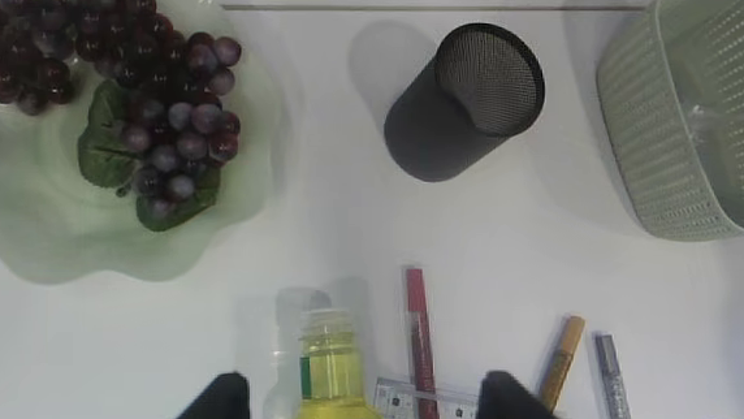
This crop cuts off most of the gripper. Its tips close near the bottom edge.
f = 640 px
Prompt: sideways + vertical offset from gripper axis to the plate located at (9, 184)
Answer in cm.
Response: 22.6 to the left, 3.8 down

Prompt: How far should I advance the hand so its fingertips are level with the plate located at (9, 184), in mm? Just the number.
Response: 302

